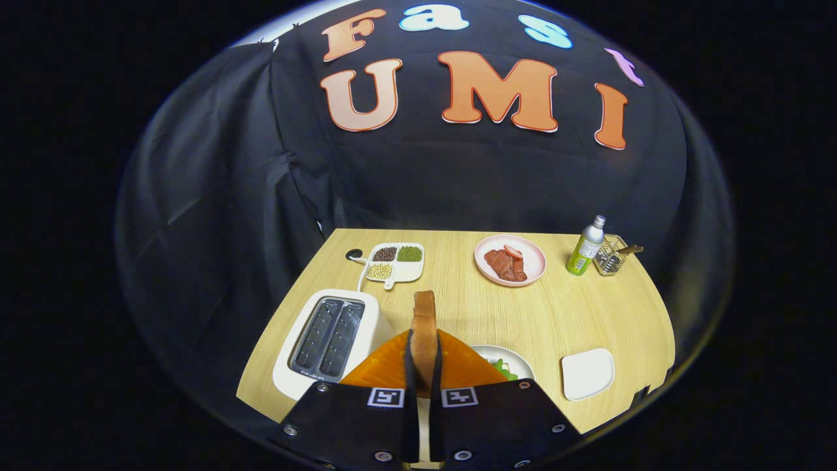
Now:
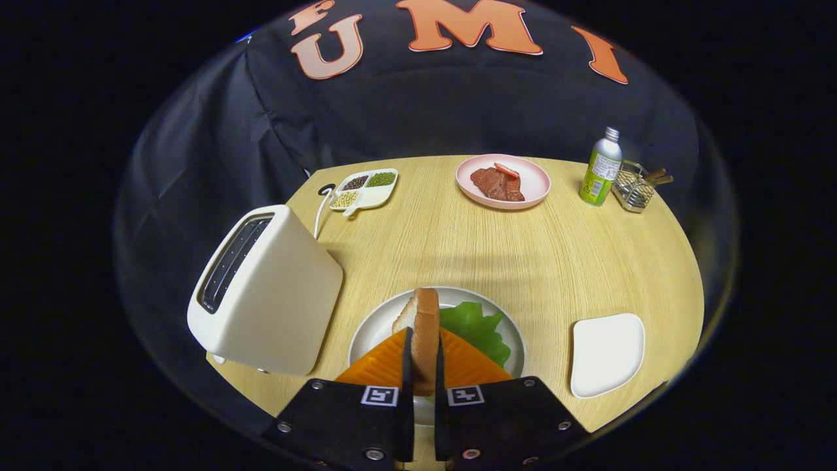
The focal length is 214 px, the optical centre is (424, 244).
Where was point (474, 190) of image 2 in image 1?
[489, 270]
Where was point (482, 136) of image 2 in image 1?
[489, 211]
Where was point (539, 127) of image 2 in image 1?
[538, 204]
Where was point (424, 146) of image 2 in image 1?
[437, 216]
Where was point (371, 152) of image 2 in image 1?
[386, 215]
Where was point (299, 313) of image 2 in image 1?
hidden
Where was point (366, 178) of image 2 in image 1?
[394, 250]
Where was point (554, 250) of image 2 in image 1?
[548, 315]
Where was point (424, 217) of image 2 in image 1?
[453, 291]
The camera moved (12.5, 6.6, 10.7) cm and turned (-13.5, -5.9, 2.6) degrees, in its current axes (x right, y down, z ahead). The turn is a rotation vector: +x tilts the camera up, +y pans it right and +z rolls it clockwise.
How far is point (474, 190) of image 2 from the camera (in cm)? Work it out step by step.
In image 1: (489, 270)
Lens distortion: too large to triangulate
Depth by eye ≈ 43.3 cm
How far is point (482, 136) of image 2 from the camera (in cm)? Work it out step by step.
In image 1: (489, 211)
Lens distortion: too large to triangulate
Depth by eye ≈ 58.0 cm
